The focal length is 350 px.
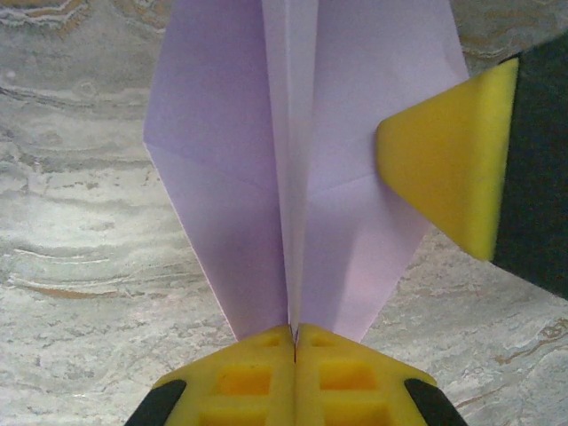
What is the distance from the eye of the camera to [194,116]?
0.320 ft

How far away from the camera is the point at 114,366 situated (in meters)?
0.114

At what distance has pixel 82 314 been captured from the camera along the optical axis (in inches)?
4.21

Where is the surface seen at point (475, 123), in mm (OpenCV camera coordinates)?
(32, -16, 60)

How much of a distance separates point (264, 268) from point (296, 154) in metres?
0.038

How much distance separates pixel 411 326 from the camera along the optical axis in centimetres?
14.2

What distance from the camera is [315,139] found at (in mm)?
110

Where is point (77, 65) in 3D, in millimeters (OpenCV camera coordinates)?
(-55, -39, 89)

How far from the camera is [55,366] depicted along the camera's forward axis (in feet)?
0.359

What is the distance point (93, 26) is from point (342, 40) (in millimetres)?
68

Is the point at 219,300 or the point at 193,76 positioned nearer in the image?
the point at 193,76

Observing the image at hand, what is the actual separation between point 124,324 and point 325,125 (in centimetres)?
9.0

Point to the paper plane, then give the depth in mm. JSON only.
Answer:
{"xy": [231, 133], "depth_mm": 100}

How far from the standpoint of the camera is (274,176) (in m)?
0.105

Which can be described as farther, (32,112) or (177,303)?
(177,303)

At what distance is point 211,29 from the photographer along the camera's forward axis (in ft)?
0.304
